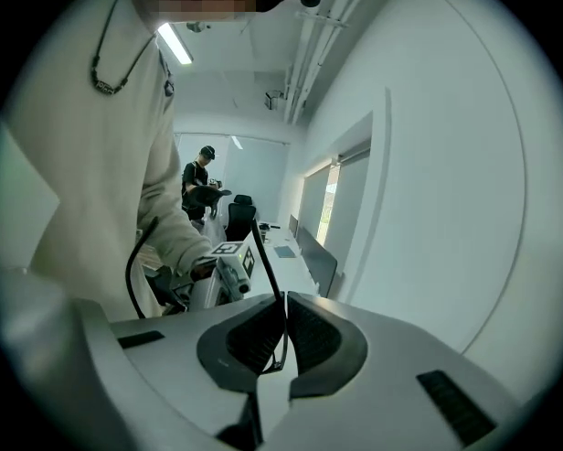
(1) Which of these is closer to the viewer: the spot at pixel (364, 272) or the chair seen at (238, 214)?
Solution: The spot at pixel (364, 272)
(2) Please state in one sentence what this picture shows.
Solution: The picture is a wide-angle view past a gripper's dark jaws into a white room, where one person stands close by on the left and another person in dark clothing is farther back.
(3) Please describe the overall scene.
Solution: The scene is a bright indoor room with white walls, pipes along the ceiling and a window with blinds on the right. A long white desk with a monitor runs beneath the window, and an office chair stands toward the back. A person in a light-coloured top is close to the camera on the left, while a person wearing dark clothing and a cap is in the background.
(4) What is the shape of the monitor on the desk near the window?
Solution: The monitor is flat and rectangular.
